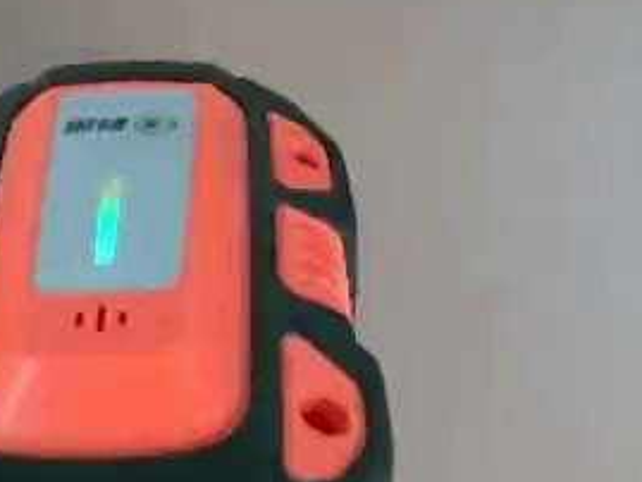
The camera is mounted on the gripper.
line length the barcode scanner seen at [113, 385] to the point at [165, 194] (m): 0.035
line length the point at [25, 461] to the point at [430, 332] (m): 0.370
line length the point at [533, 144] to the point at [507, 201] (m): 0.028
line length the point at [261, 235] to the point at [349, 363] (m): 0.024
